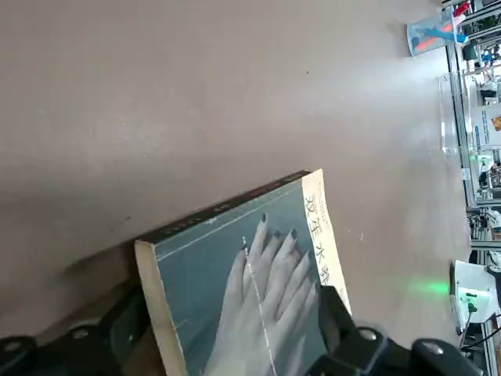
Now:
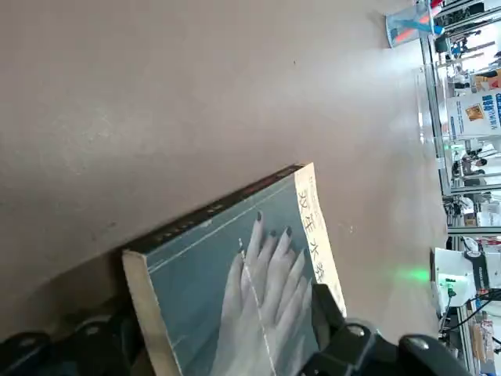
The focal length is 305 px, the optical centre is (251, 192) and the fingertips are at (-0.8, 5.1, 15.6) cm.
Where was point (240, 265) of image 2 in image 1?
[243, 261]
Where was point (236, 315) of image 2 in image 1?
[237, 308]
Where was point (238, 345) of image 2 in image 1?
[237, 335]
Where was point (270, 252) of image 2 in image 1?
[273, 252]
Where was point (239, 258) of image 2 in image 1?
[243, 255]
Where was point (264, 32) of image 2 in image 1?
[277, 43]
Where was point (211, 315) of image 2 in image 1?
[212, 305]
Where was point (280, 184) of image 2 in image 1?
[287, 188]
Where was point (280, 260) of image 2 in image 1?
[284, 260]
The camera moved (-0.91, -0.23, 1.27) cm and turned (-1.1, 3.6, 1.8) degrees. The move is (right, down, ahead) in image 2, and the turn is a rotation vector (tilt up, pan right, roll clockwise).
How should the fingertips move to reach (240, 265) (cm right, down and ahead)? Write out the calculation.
Same point in image 1: (243, 261)
Lens distortion: small
Corrected for the turn = (243, 261) rotated by (1.1, -3.6, -1.8) degrees = (226, 256)
Shift in x = 226 - 240 = -14 px
Pixels from centre = 226 - 251 = -25 px
Depth = (focal length × move right - pixels from centre × move ahead) / shift = (305 × (-0.91) - (-25) × 1.27) / (-14) = (-277.55 - (-31.75)) / (-14) = -245.8 / (-14) = 17.6 cm
Right of the camera = (x - centre x) × depth / focal length = (240 - 251) × 17.6 / 305 = -0.6 cm
Down from the camera = (y - centre y) × depth / focal length = (265 - 192) × 17.6 / 305 = 4.2 cm
From the fingertips = (right, down, depth) - fingertips = (-0.6, 4.2, 17.6) - (-0.8, 5.1, 15.6) = (0.2, -0.9, 2.0) cm
Between the fingers? no
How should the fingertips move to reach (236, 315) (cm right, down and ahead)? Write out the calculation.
Same point in image 1: (237, 308)
Lens distortion: small
Corrected for the turn = (237, 308) rotated by (1.1, -3.6, -1.8) degrees = (221, 303)
Shift in x = 221 - 236 = -15 px
Pixels from centre = 221 - 251 = -30 px
Depth = (focal length × move right - pixels from centre × move ahead) / shift = (305 × (-0.91) - (-30) × 1.27) / (-15) = (-277.55 - (-38.1)) / (-15) = -239.45 / (-15) = 16.0 cm
Right of the camera = (x - centre x) × depth / focal length = (236 - 251) × 16.0 / 305 = -0.8 cm
Down from the camera = (y - centre y) × depth / focal length = (315 - 192) × 16.0 / 305 = 6.5 cm
From the fingertips = (right, down, depth) - fingertips = (-0.8, 6.5, 16.0) - (-0.8, 5.1, 15.6) = (0.0, 1.4, 0.4) cm
Between the fingers? maybe
